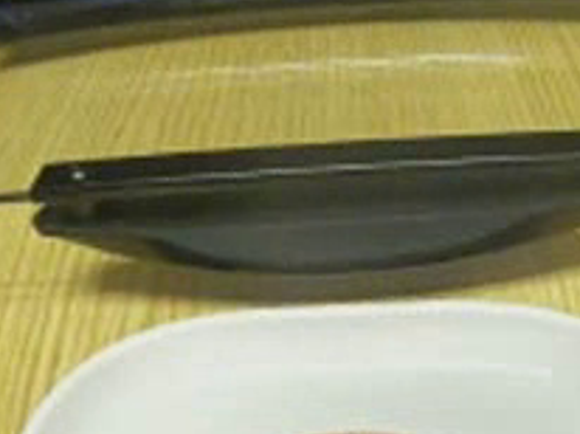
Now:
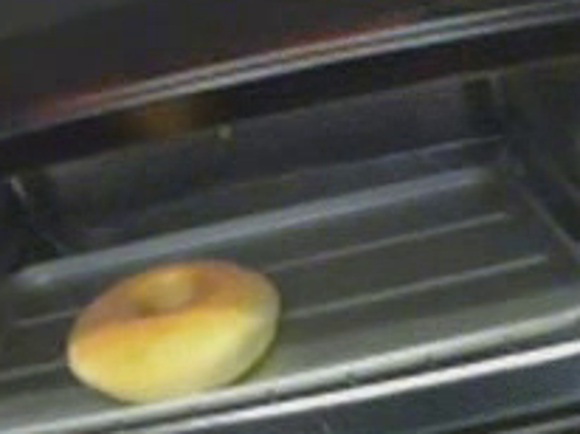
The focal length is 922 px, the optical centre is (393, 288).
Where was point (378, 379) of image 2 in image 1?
out of view
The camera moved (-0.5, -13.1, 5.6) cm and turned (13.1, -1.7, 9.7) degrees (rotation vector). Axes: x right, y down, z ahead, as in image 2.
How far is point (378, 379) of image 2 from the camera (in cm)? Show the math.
Match in image 1: out of view, so can't triangulate
Depth by eye ≈ 29.1 cm
